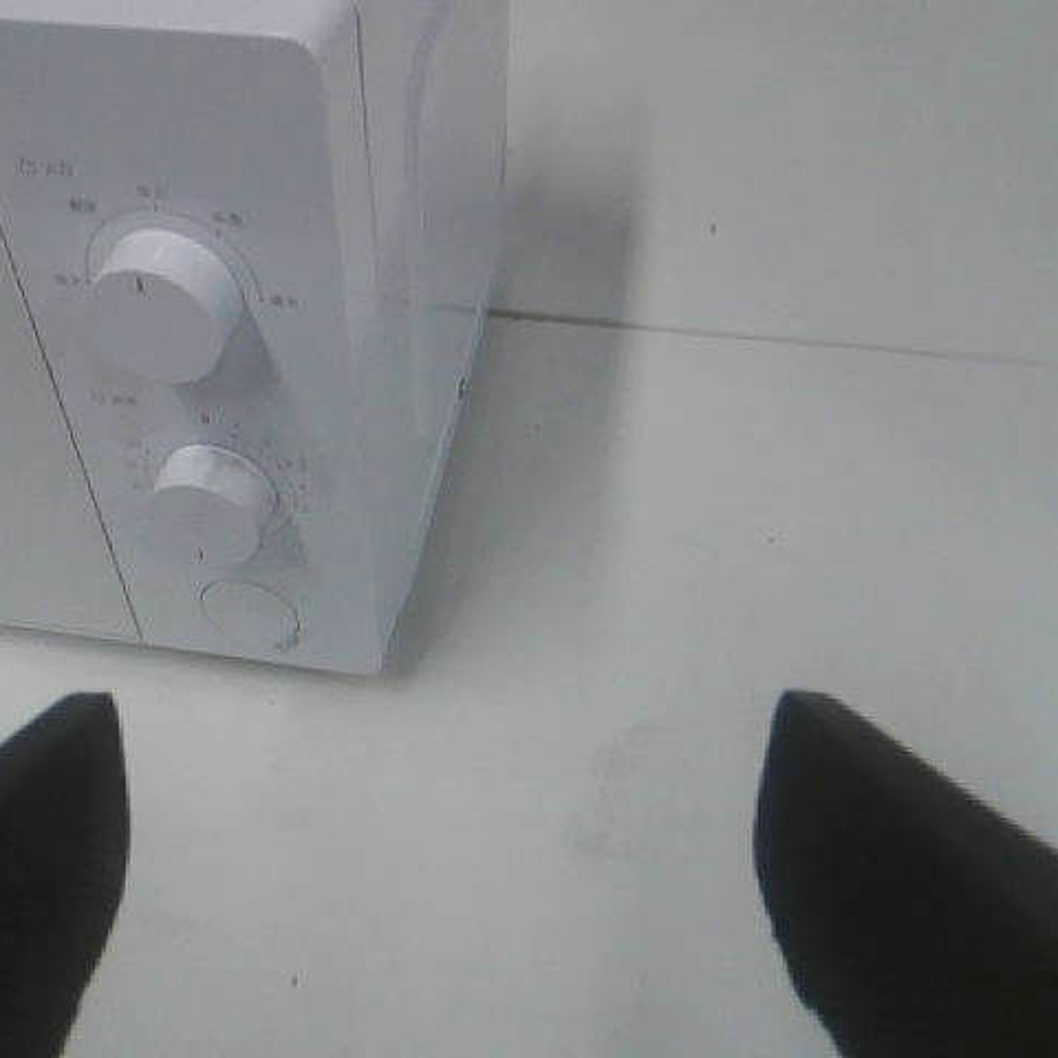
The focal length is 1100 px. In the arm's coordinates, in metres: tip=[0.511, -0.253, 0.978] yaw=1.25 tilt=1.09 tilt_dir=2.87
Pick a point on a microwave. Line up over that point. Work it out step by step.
Microwave: at (111, 287)
Where the gripper would land: below the image
Offset right in the image ≈ -0.083 m
Offset up in the image ≈ 0.164 m
Image right, in the arm's axes = (cos(yaw), sin(yaw)) = (cos(1.25), sin(1.25)) = (0.315, 0.949)
Image up, in the arm's axes = (-sin(yaw), cos(yaw)) = (-0.949, 0.315)
Move = offset right × image right + offset up × image up = -0.083 × (0.315, 0.949) + 0.164 × (-0.949, 0.315) = (-0.182, -0.027) m
New position = tip + move = (0.511, -0.253) + (-0.182, -0.027) = (0.329, -0.280) m
Length of the move = √((-0.182)² + (-0.027)²) = 0.184 m
Lined up before the move (within 0.02 m)? 0.184 ≥ 0.02, so no
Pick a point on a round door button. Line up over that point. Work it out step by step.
Round door button: at (252, 616)
Where the gripper would land: below the image
Offset right in the image ≈ -0.076 m
Offset up in the image ≈ 0.165 m
Image right, in the arm's axes = (cos(yaw), sin(yaw)) = (cos(1.25), sin(1.25)) = (0.315, 0.949)
Image up, in the arm's axes = (-sin(yaw), cos(yaw)) = (-0.949, 0.315)
Move = offset right × image right + offset up × image up = -0.076 × (0.315, 0.949) + 0.165 × (-0.949, 0.315) = (-0.181, -0.020) m
New position = tip + move = (0.511, -0.253) + (-0.181, -0.020) = (0.330, -0.273) m
Length of the move = √((-0.181)² + (-0.020)²) = 0.182 m
Lined up before the move (within 0.02 m)? 0.182 ≥ 0.02, so no
